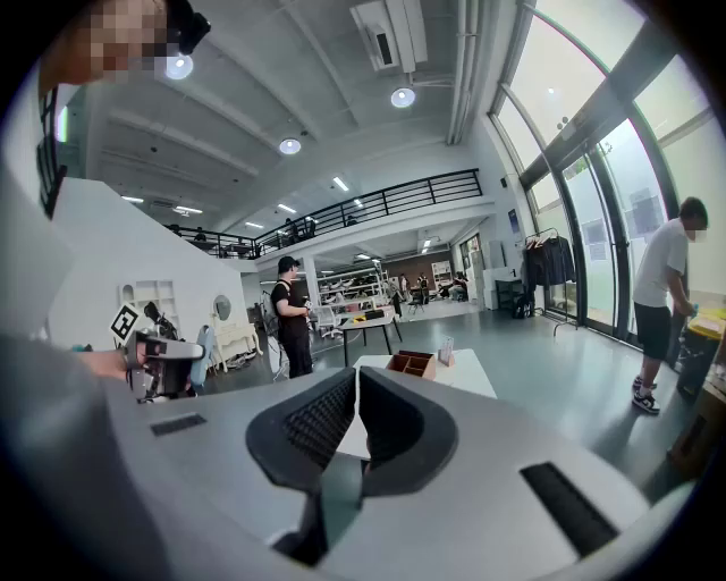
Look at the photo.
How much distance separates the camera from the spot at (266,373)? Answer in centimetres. 254.2 centimetres
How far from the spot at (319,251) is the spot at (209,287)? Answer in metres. 2.968 metres
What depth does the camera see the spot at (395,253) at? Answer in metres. 6.917 metres
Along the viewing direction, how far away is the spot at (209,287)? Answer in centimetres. 297.0 centimetres
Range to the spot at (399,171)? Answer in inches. 169.5 inches
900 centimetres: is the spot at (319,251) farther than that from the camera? no
